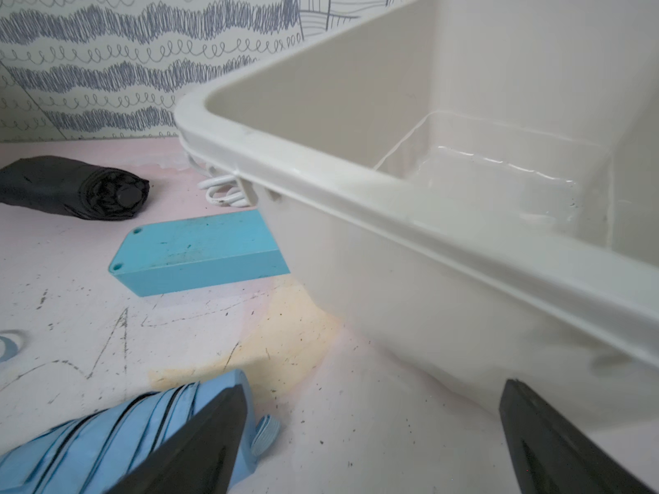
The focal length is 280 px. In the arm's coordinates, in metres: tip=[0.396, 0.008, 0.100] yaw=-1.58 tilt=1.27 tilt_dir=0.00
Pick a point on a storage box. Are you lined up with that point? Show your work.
Storage box: pixel (406, 205)
Where the gripper would land, going straight down: (375, 455)
Error right in the image ≈ 0.010 m
Error up in the image ≈ 0.019 m
Image right, in the arm's axes = (cos(yaw), sin(yaw)) = (cos(-1.58), sin(-1.58)) = (-0.009, -1.000)
Image up, in the arm's axes = (-sin(yaw), cos(yaw)) = (1.000, -0.009)
Move = error right * image right + error up * image up = 0.010 * (-0.009, -1.000) + 0.019 * (1.000, -0.009) = (0.019, -0.010) m
Target = tip + move = (0.396, 0.008) + (0.019, -0.010) = (0.415, -0.002) m
Length of the move = sqrt(0.019^2 + (-0.010)^2) = 0.021 m
Lined up (within 0.02 m)? 0.021 >= 0.02, so no
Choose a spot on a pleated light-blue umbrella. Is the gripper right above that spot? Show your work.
Pleated light-blue umbrella: pixel (107, 436)
Where the gripper would land, going straight down: (375, 455)
Error right in the image ≈ -0.128 m
Error up in the image ≈ 0.000 m
Image right, in the arm's axes = (cos(yaw), sin(yaw)) = (cos(-1.58), sin(-1.58)) = (-0.009, -1.000)
Image up, in the arm's axes = (-sin(yaw), cos(yaw)) = (1.000, -0.009)
Move = error right * image right + error up * image up = -0.128 * (-0.009, -1.000) + 0.000 * (1.000, -0.009) = (0.001, 0.128) m
Target = tip + move = (0.396, 0.008) + (0.001, 0.128) = (0.397, 0.136) m
Length of the move = sqrt(0.001^2 + 0.128^2) = 0.128 m
Lined up (within 0.02 m)? 0.128 >= 0.02, so no
